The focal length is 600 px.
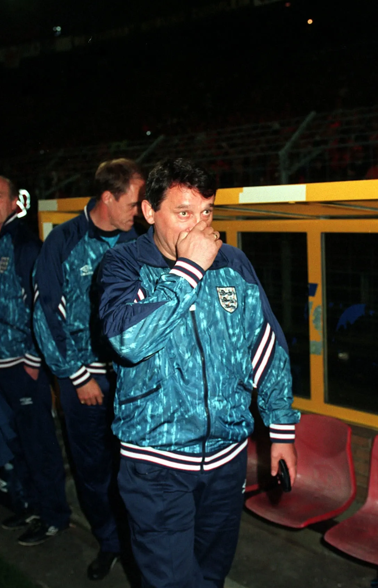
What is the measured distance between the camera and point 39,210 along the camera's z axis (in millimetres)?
5223

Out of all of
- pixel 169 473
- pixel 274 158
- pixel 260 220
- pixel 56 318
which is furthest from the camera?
pixel 274 158

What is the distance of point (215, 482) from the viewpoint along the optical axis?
2.19 metres

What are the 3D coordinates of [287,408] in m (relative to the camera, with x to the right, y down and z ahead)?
(0.38, 0.44, 2.32)

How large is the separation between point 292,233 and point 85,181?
411cm

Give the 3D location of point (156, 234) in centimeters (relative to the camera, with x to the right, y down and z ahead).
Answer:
(-12, -22, 224)

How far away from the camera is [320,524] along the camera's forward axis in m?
3.89

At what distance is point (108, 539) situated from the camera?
3298 mm

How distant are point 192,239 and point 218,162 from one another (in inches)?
289

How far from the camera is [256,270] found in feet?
18.5

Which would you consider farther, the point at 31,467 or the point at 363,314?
the point at 363,314

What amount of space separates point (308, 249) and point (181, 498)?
2674 millimetres

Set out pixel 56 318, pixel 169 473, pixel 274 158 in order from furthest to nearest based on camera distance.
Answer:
pixel 274 158, pixel 56 318, pixel 169 473

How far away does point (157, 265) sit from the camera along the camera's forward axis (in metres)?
2.17

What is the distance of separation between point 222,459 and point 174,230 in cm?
85

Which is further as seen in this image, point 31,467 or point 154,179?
point 31,467

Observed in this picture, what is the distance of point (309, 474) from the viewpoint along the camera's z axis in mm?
3653

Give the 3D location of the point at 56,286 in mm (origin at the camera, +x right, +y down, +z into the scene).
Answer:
(-698, -40, 3167)

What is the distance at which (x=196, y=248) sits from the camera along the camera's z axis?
1.96 m

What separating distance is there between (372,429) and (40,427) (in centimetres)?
222

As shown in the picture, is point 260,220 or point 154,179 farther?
point 260,220

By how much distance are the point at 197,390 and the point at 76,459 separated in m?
1.45

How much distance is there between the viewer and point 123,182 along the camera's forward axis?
303 cm
